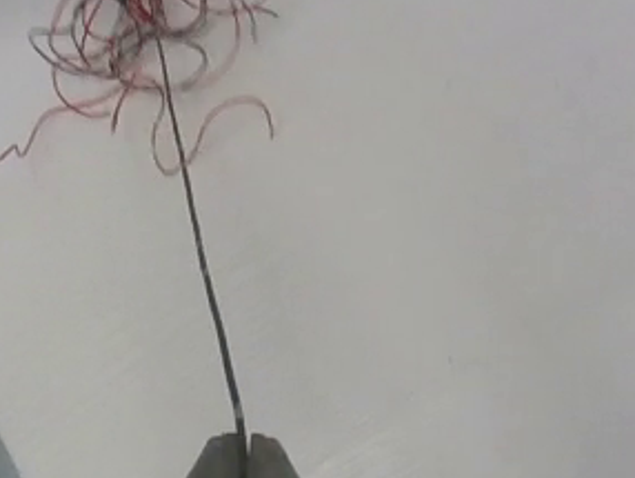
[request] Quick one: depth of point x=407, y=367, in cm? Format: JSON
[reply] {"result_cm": 44.9}
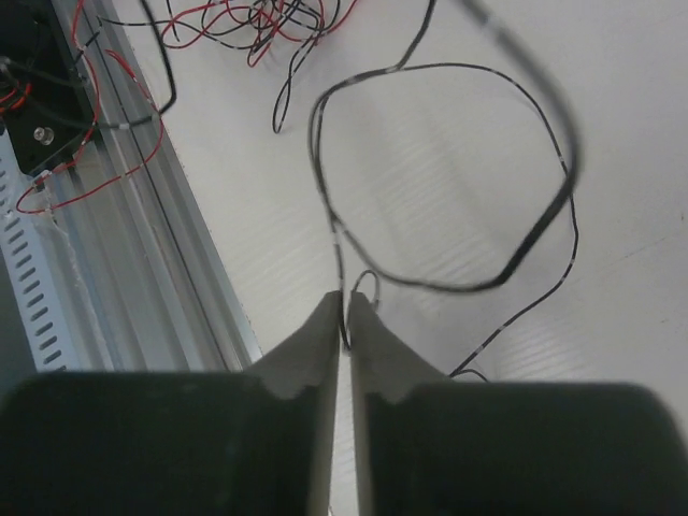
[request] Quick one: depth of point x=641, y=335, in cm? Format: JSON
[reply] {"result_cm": 19.2}
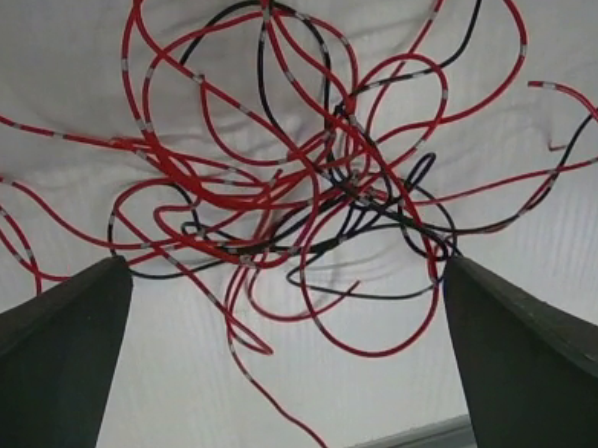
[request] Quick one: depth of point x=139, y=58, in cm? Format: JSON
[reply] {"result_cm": 16.0}
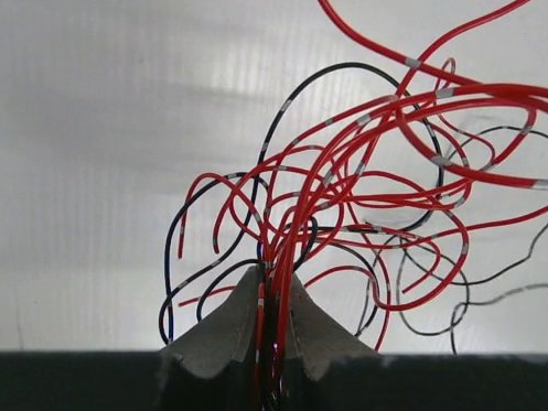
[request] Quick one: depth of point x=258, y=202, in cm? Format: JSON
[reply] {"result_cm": 22.3}
